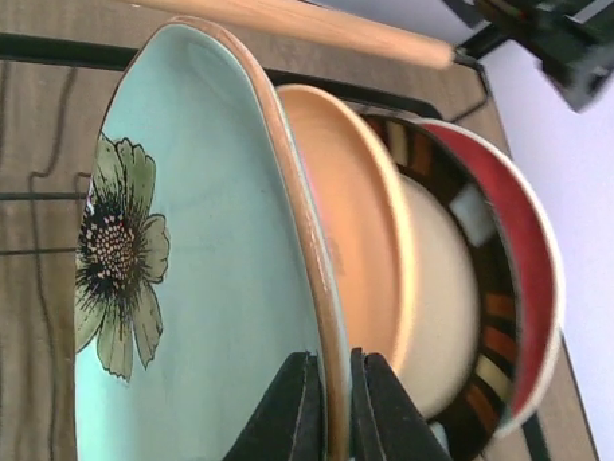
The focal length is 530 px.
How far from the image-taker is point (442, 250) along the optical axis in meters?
0.275

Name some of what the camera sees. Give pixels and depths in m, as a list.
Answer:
- dark flower [113, 249]: 0.213 m
- orange plate [362, 215]: 0.247 m
- red plate [536, 260]: 0.279 m

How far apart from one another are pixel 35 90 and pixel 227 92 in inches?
11.67

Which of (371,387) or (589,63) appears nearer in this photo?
(371,387)

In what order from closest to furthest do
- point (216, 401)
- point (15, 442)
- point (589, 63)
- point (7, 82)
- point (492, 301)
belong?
1. point (216, 401)
2. point (589, 63)
3. point (492, 301)
4. point (15, 442)
5. point (7, 82)

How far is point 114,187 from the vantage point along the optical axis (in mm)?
206

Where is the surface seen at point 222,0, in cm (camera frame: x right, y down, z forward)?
(-3.8, -10.3, 23.0)

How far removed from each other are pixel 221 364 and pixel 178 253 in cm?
4.1

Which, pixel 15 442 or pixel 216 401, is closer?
pixel 216 401

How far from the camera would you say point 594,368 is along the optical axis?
633mm

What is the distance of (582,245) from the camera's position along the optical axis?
2.124 feet

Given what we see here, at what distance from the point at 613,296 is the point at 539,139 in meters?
0.224

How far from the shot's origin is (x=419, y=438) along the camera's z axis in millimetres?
64

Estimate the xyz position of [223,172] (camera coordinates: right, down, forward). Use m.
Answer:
(-0.024, -0.017, 0.152)

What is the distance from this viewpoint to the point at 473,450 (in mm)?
273

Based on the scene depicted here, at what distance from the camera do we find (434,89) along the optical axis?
646mm

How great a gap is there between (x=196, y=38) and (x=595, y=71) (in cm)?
19.6

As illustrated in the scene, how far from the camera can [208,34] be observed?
12.4cm
